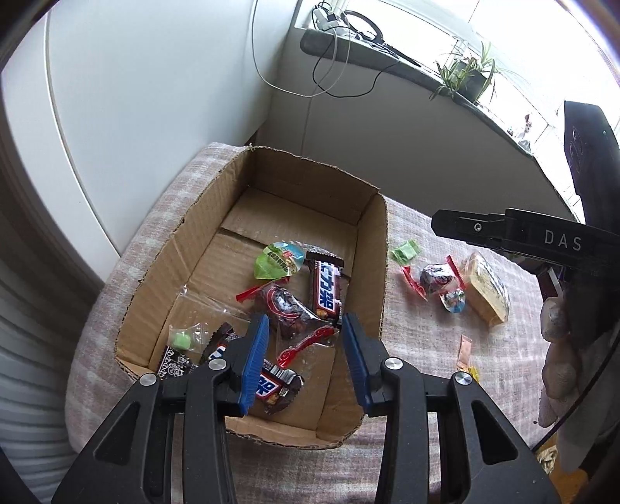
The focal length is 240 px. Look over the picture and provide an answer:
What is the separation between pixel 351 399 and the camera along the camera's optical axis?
15.1cm

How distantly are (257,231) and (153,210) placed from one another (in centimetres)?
13.9

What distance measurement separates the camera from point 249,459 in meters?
0.139

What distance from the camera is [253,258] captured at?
0.786 feet

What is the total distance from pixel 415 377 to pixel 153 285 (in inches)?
6.86

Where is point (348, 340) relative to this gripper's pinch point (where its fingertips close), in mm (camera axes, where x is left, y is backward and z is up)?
(-19, 31, -2)

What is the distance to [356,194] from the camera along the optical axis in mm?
270

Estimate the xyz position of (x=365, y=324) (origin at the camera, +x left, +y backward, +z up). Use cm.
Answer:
(-5.0, -18.6, -5.4)

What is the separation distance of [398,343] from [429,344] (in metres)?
0.048

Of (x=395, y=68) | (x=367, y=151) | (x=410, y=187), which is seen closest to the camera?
(x=395, y=68)

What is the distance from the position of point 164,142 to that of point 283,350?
271 mm

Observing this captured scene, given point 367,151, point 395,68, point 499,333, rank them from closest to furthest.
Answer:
point 499,333
point 395,68
point 367,151

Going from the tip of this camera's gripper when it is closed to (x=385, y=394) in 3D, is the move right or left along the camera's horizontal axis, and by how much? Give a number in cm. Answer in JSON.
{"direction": "right", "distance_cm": 2.7}

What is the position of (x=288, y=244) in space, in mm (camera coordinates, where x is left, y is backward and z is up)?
(17, -238, 14)

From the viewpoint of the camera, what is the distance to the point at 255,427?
0.131m

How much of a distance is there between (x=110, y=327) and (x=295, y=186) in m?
0.259

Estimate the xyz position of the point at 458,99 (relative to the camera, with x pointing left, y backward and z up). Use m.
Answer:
(-0.431, -0.455, 0.446)

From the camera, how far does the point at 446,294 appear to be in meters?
0.275

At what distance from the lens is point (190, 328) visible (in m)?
0.181

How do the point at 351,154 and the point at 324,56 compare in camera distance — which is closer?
the point at 324,56

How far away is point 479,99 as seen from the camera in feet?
1.561

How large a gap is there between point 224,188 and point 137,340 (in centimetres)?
16.7

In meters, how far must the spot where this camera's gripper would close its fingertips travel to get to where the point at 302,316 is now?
0.056

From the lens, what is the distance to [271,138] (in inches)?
27.67

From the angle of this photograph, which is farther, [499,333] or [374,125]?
[374,125]

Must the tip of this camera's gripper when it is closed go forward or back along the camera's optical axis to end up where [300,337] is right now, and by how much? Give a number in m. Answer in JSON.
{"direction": "forward", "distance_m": 0.053}

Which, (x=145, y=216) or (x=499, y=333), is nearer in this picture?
(x=145, y=216)
